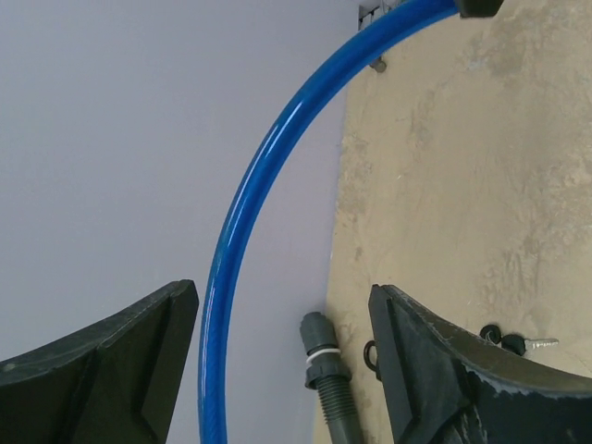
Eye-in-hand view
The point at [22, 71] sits 18.4 inches from the camera.
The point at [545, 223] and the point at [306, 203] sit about 14.3 inches from each other.
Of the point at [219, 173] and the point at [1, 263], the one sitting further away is the point at [219, 173].
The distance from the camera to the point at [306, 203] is 26.5 inches.
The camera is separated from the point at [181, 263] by 22.2 inches.
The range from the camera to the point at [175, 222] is 22.0 inches.
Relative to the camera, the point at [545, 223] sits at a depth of 15.9 inches.
